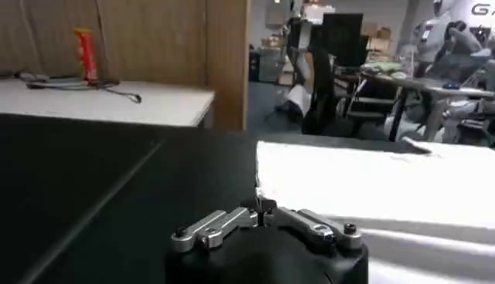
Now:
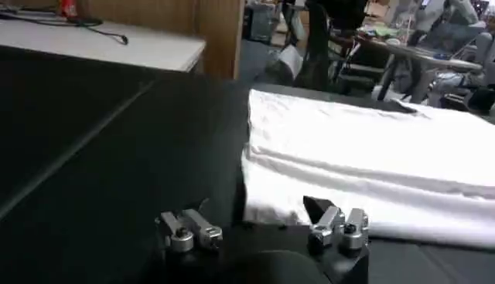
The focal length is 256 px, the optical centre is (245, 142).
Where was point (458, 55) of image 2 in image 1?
[467, 82]
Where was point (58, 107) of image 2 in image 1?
[74, 175]
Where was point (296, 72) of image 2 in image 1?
[306, 109]
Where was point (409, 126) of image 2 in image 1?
[423, 168]
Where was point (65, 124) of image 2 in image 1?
[79, 193]
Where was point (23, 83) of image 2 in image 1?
[45, 152]
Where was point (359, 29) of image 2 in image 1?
[363, 66]
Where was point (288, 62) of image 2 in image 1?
[297, 101]
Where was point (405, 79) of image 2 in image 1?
[417, 108]
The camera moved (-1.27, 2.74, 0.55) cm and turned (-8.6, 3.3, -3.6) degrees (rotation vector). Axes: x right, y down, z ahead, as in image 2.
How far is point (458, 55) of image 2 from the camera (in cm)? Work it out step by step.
Match in image 1: (467, 82)
Lens distortion: small
Corrected for the turn = (467, 82) rotated by (8.6, -3.3, 3.6) degrees = (455, 58)
Parallax in x = 455 − 458 = -3 px, too small to triangulate
Depth by eye ≈ 161.7 cm
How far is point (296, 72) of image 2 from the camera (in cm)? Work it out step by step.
Match in image 1: (306, 109)
Lens distortion: small
Corrected for the turn = (306, 109) rotated by (8.6, -3.3, 3.6) degrees = (295, 73)
Parallax in x = 295 − 296 = -1 px, too small to triangulate
Depth by eye ≈ 343.2 cm
